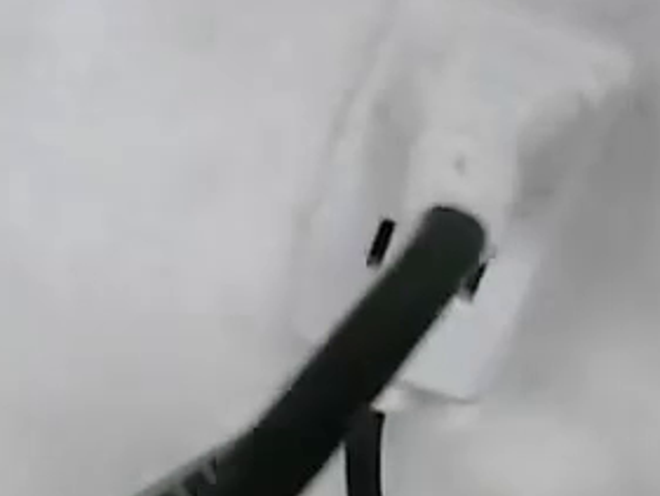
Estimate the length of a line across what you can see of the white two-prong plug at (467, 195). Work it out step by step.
Physical size ≈ 3.4 cm
Opposite edges: (337, 136), (551, 234)
Size in the image = √((551 − 337)² + (234 − 136)²) = 235 px
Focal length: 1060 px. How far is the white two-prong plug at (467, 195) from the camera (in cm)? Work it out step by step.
Distance = focal length × physical size ÷ size in the image = 1060 × 3.4 ÷ 235 = 15.3 cm
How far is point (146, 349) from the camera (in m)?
0.168
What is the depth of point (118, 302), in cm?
16.6
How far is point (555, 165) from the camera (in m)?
0.148
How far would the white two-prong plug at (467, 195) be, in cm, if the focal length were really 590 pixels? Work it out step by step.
Distance = focal length × physical size ÷ size in the image = 590 × 3.4 ÷ 235 = 8.5 cm
